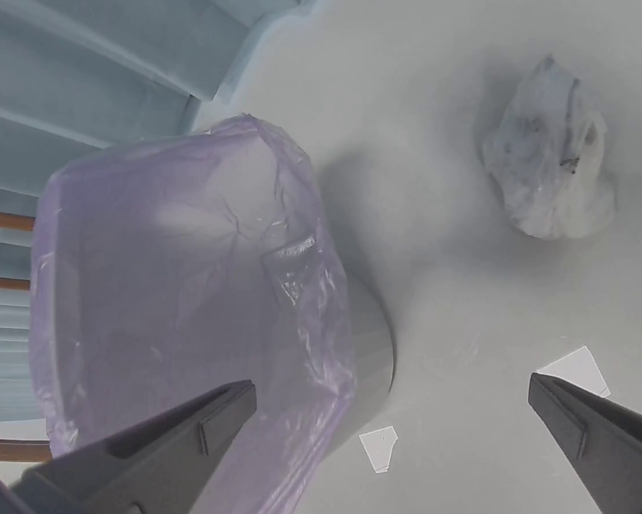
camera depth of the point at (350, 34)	0.331 m
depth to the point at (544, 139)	0.135 m
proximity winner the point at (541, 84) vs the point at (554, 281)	the point at (541, 84)
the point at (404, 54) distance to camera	0.275 m
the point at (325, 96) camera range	0.344 m
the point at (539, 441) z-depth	0.166 m
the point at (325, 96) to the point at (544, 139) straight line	0.278 m
